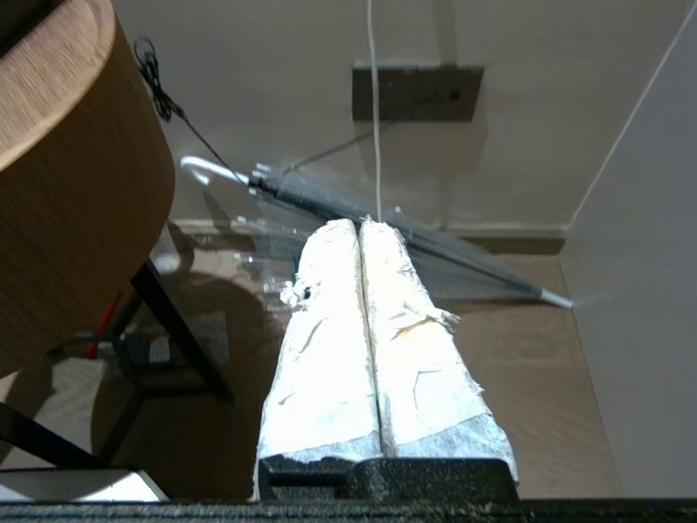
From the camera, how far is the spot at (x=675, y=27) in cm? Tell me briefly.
Its depth is about 57.0 cm.
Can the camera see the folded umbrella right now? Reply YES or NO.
YES
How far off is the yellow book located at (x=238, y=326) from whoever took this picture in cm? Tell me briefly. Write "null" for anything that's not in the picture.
null
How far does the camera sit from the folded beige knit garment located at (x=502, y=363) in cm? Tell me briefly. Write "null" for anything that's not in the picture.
null
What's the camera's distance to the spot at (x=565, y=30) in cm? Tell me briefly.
Roughly 57.5 cm.
